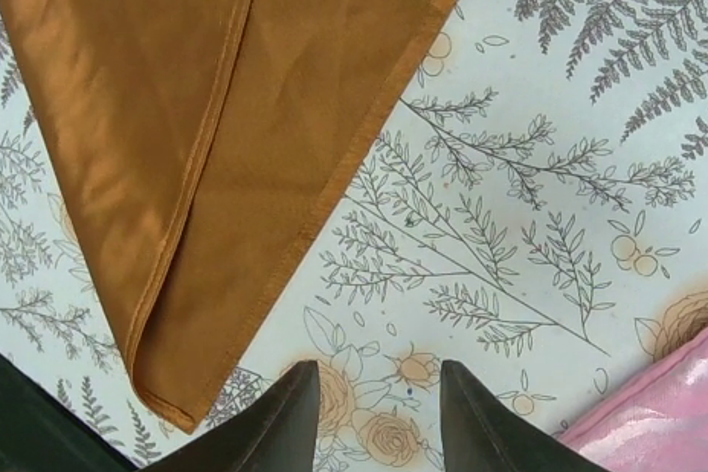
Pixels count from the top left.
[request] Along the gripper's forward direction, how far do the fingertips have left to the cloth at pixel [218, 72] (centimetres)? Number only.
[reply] 16.0
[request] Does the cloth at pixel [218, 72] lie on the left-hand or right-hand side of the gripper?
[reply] left
